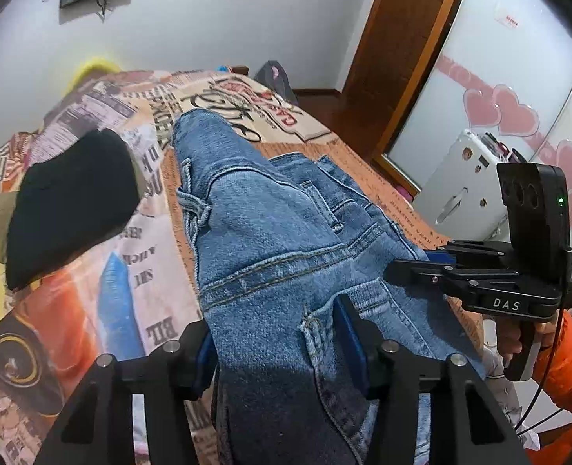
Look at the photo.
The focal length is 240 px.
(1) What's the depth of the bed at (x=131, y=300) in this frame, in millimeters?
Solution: 186
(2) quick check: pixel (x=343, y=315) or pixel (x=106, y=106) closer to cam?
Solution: pixel (x=343, y=315)
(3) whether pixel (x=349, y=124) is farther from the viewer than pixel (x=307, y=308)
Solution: Yes.
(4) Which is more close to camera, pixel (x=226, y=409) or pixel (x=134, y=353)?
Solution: pixel (x=226, y=409)
